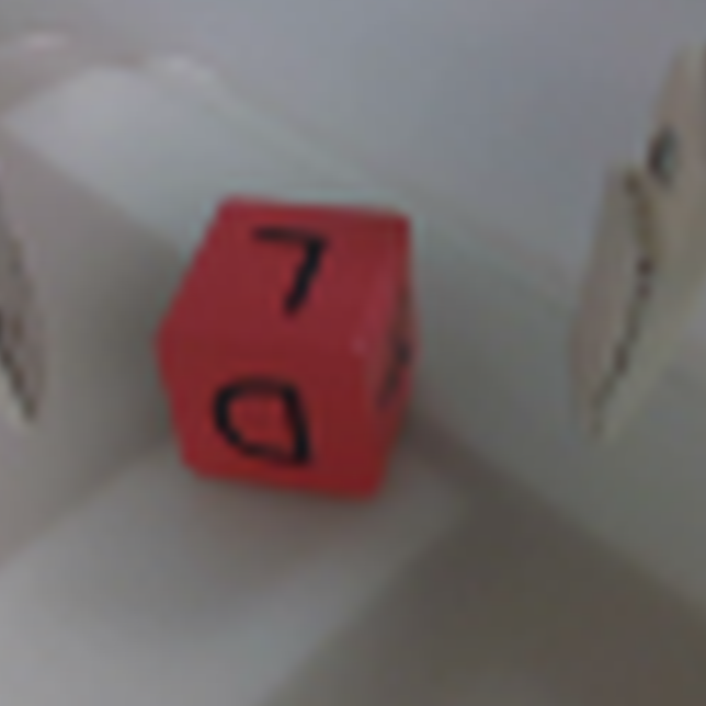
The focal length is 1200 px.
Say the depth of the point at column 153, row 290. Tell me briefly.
9.4 in or so.

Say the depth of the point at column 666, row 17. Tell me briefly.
9.9 in or so.

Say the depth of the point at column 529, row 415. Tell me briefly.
8.4 in or so.

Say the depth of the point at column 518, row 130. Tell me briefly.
9.8 in or so.

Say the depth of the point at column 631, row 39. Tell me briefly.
9.9 in or so.

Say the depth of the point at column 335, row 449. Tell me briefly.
7.5 in or so.

